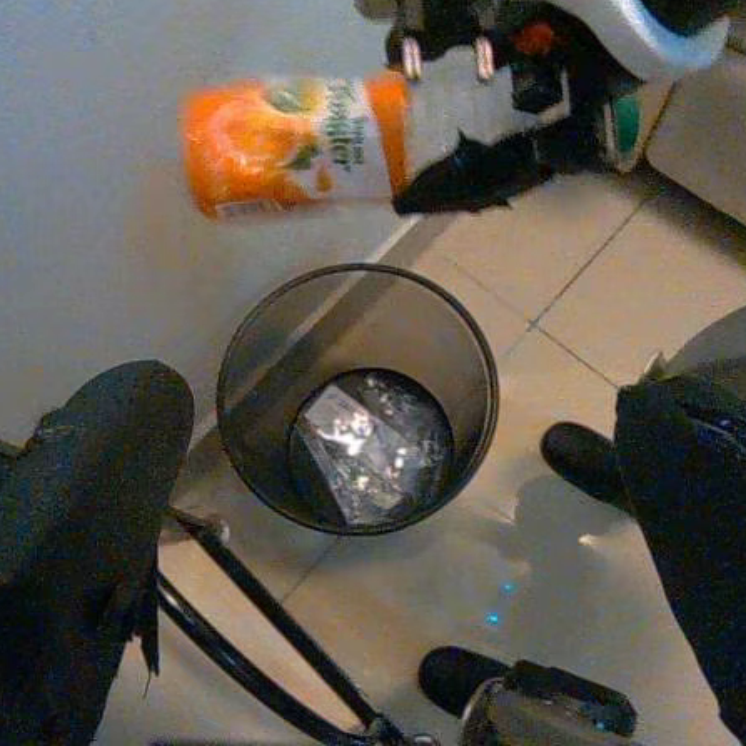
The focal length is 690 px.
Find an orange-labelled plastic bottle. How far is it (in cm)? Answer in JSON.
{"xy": [302, 144], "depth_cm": 25.9}
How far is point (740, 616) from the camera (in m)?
0.073
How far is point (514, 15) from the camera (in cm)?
17.9
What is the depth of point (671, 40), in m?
0.173
